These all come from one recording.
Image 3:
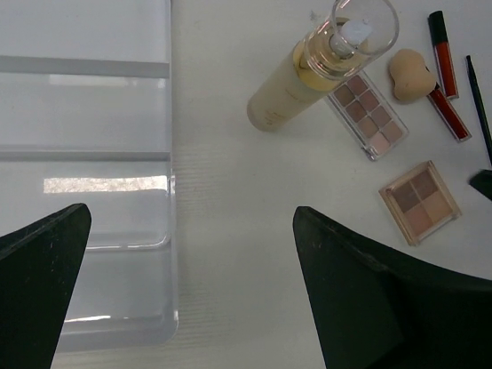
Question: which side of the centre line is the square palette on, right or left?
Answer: Right

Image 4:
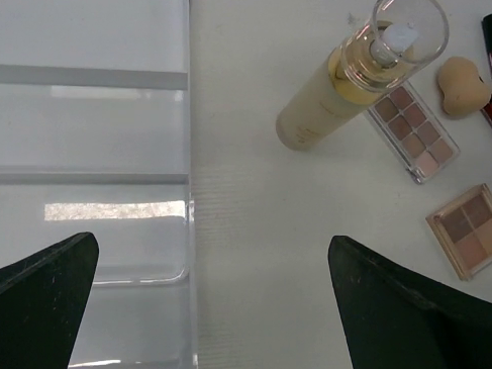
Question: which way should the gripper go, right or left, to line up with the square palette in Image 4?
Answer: Right

